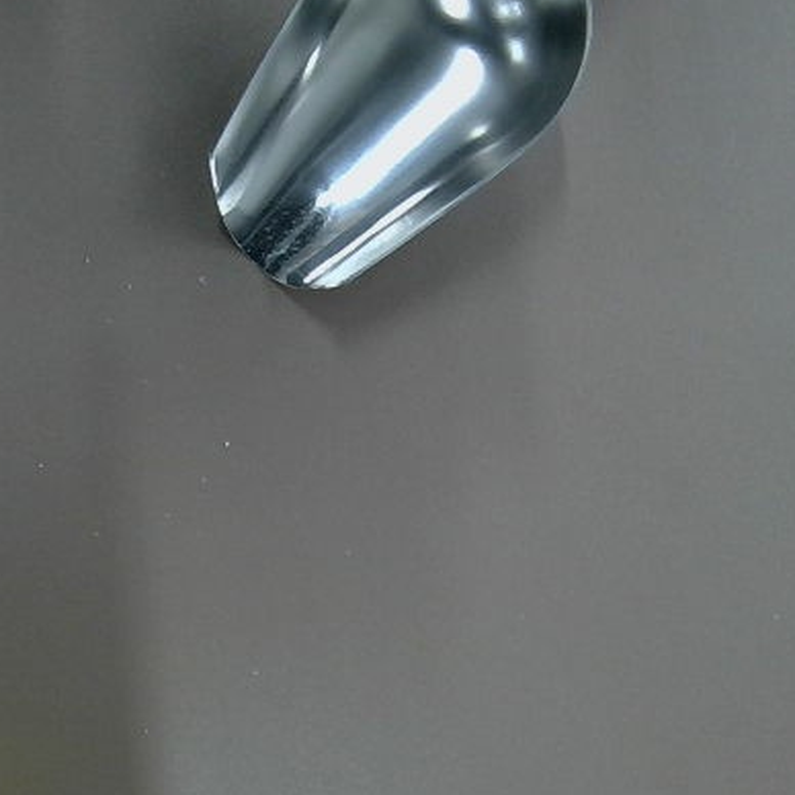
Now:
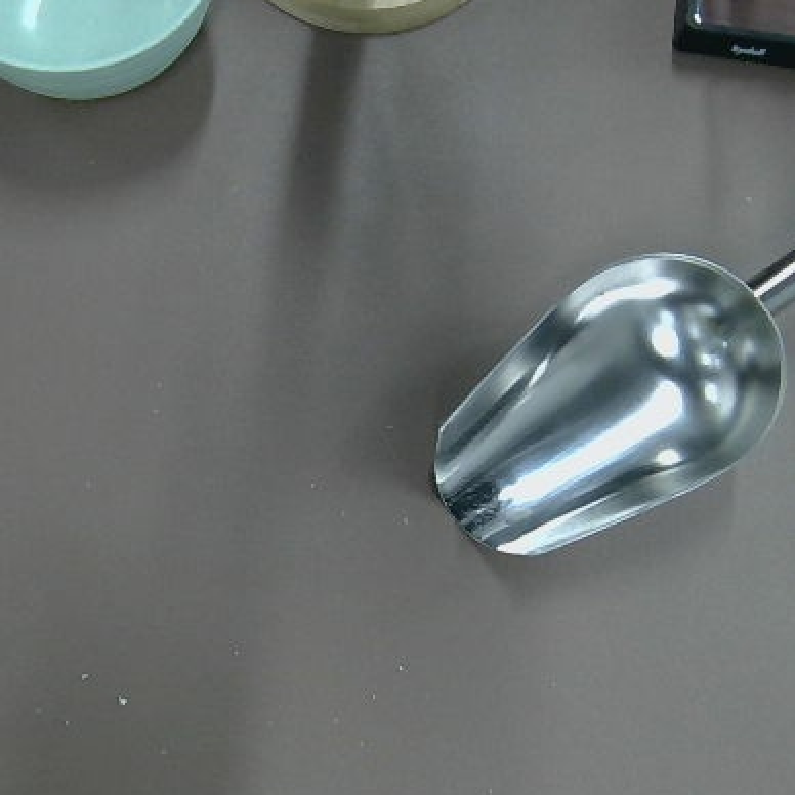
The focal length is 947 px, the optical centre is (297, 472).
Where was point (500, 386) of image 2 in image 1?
[274, 85]
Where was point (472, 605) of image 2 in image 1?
[294, 357]
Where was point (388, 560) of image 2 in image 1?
[190, 327]
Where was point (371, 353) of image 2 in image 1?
[123, 88]
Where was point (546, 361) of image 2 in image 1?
[318, 47]
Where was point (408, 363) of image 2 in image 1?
[169, 92]
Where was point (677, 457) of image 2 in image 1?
[490, 133]
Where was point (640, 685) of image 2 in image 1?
[492, 405]
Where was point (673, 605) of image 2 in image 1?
[515, 310]
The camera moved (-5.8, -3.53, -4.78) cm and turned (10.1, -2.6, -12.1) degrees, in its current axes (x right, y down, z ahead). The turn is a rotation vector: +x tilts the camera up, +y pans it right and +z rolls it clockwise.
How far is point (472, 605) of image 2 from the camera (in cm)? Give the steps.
Match in image 1: (294, 357)
Lens distortion: small
With the camera's turn undone = (294, 357) rotated by (-10.1, 2.6, 12.1) degrees = (343, 530)
Shift in x = 343 - 472 = -129 px
Pixels from centre = 343 - 297 = 46 px
Depth = (focal length * move right - pixels from centre * move ahead) / shift = (947 * (-5.8) - 46 * (-4.78)) / (-129) = (-5492.6 - (-219.88)) / (-129) = -5272.72 / (-129) = 40.9 cm
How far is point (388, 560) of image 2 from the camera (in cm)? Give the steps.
Match in image 1: (190, 327)
Lens distortion: small
With the camera's turn undone = (190, 327) rotated by (-10.1, 2.6, 12.1) degrees = (249, 480)
Shift in x = 249 - 388 = -139 px
Pixels from centre = 249 - 297 = -48 px
Depth = (focal length * move right - pixels from centre * move ahead) / shift = (947 * (-5.8) - (-48) * (-4.78)) / (-139) = (-5492.6 - 229.44) / (-139) = -5722.04 / (-139) = 41.2 cm
